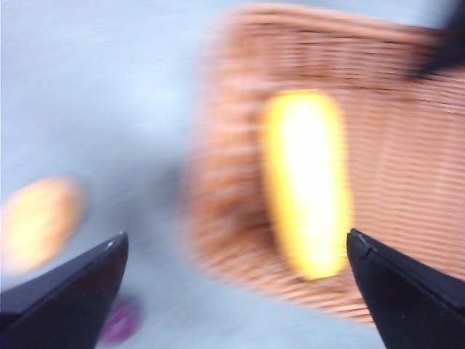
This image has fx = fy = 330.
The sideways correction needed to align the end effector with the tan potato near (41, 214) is 187 mm to the left.
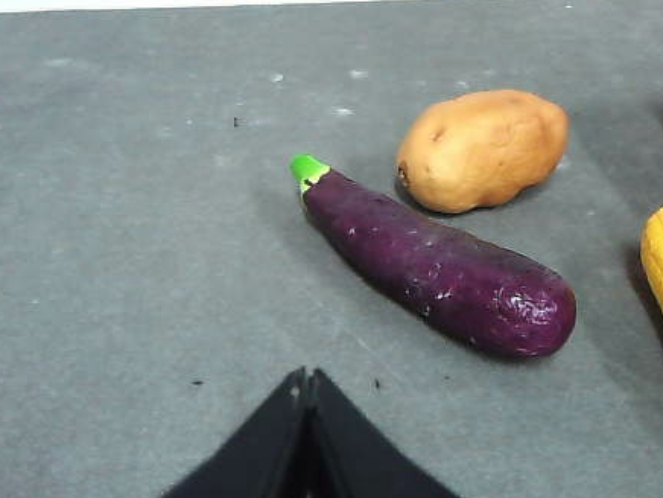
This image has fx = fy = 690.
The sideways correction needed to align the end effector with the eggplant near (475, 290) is 66 mm to the right.
